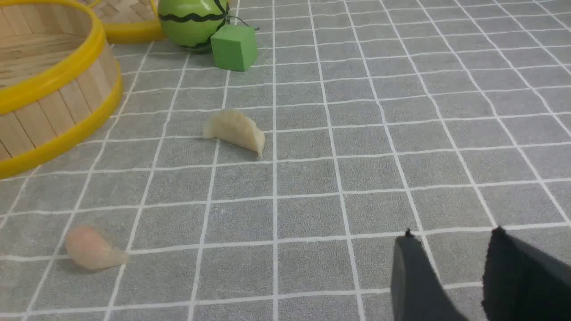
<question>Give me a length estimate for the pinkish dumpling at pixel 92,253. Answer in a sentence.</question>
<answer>Judging from the image, the pinkish dumpling at pixel 92,253 is about 1.4 inches long.</answer>
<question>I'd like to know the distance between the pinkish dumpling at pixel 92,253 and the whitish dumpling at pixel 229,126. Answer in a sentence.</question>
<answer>The pinkish dumpling at pixel 92,253 and the whitish dumpling at pixel 229,126 sit about 5.5 inches from each other.</answer>
